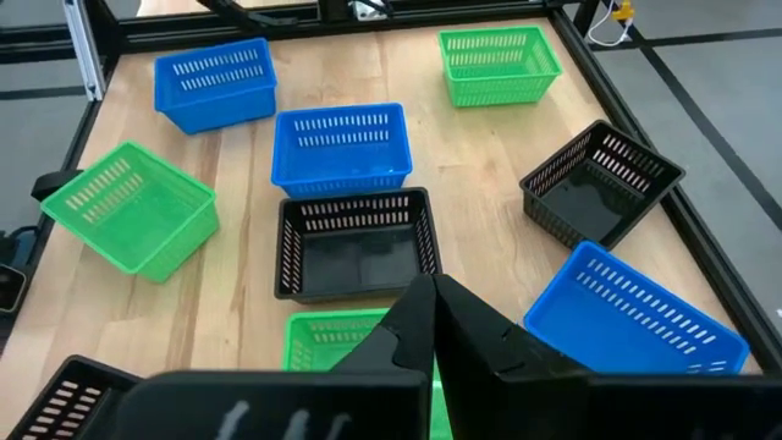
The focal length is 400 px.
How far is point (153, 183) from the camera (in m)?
0.48
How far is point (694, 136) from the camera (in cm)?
152.8
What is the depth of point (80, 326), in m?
0.39
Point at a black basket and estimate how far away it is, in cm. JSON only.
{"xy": [601, 182], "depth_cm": 47.0}
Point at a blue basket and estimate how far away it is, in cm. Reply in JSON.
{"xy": [215, 81], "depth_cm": 57.6}
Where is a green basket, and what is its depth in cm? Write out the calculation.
Pixel: (135, 207)
Edge pixels: (101, 253), (169, 164)
Size in the image = sqrt((169 - 101)^2 + (253 - 164)^2) = 112 px
True size ≈ 12.8 cm
Distance from the camera = focal length * true size / size in the image = 400 * 12.8 / 112 = 45.7 cm
